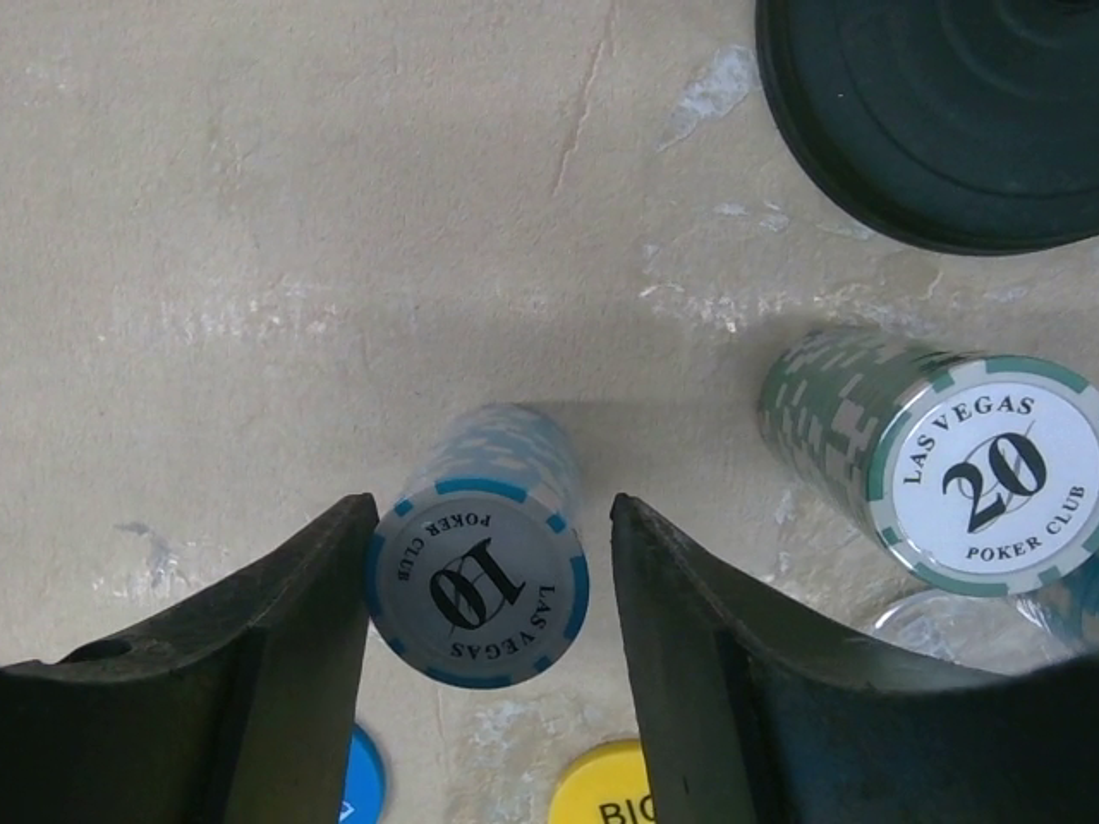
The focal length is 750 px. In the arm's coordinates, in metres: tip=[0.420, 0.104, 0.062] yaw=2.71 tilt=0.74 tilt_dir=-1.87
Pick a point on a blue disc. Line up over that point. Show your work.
Blue disc: at (371, 780)
Going straight down, the gripper lands at: (489, 554)
Offset right in the picture ≈ -0.041 m
Offset up in the picture ≈ -0.081 m
Picture right, in the arm's axes = (cos(yaw), sin(yaw)) = (cos(2.71), sin(2.71)) = (-0.908, 0.418)
Picture up, in the arm's axes = (-sin(yaw), cos(yaw)) = (-0.418, -0.908)
Move = offset right × picture right + offset up × picture up = -0.041 × (-0.908, 0.418) + (-0.081) × (-0.418, -0.908) = (0.071, 0.056) m
Goal = tip + move = (0.420, 0.104) + (0.071, 0.056) = (0.491, 0.160) m
Length of the move = √(0.071² + 0.056²) = 0.090 m
Lined up to begin with (within 0.02 m)? 0.090 ≥ 0.02, so no
